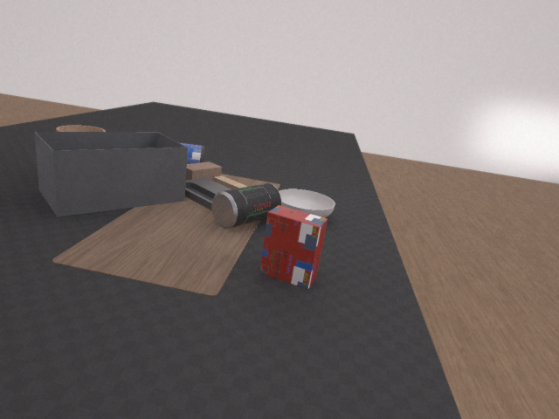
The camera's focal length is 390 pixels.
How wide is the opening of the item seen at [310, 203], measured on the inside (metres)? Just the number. 0.119
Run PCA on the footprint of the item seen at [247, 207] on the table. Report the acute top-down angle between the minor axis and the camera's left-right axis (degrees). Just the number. 39
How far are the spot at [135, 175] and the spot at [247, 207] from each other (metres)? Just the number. 0.212
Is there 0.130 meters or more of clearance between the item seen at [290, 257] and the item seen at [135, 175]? Yes.
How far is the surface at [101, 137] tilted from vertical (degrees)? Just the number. 0
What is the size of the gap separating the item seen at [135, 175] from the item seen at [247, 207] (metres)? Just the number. 0.105
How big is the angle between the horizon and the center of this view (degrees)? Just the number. 20
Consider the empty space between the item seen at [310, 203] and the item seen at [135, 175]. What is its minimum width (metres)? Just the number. 0.180
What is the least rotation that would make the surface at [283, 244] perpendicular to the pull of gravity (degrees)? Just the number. 90
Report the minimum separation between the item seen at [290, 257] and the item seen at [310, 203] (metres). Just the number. 0.168
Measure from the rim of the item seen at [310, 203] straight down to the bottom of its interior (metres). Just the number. 0.035
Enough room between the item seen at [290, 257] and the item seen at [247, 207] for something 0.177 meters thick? No.
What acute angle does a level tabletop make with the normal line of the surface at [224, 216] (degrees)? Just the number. 0
